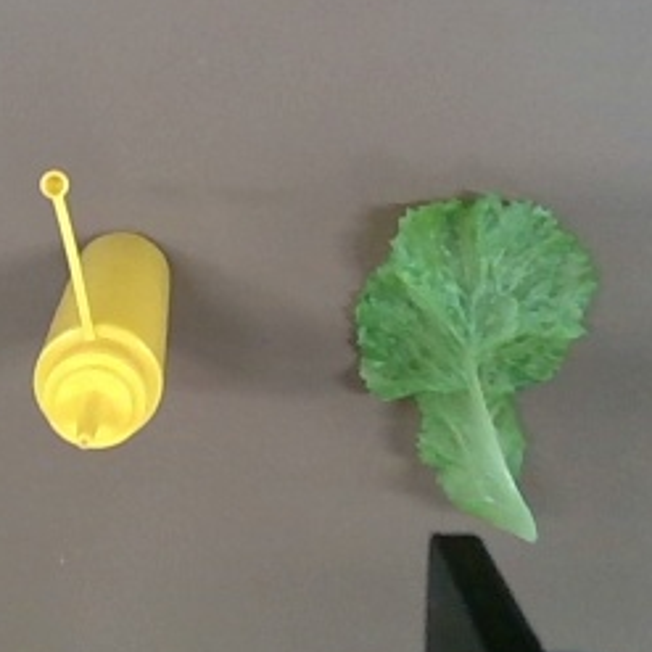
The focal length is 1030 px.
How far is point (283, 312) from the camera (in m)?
0.519
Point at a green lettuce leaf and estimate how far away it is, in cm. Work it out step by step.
Position in the image: (471, 312)
Endpoints: (434, 468), (499, 198)
Apparent size = √((499 − 434)² + (468 − 198)²) = 278 px
True size ≈ 13.9 cm
Depth = focal length × true size ÷ apparent size = 1030 × 13.9 ÷ 278 = 51.5 cm
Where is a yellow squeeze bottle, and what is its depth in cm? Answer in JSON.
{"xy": [106, 344], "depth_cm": 37.3}
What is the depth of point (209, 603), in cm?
55.3
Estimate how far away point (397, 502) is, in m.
0.542
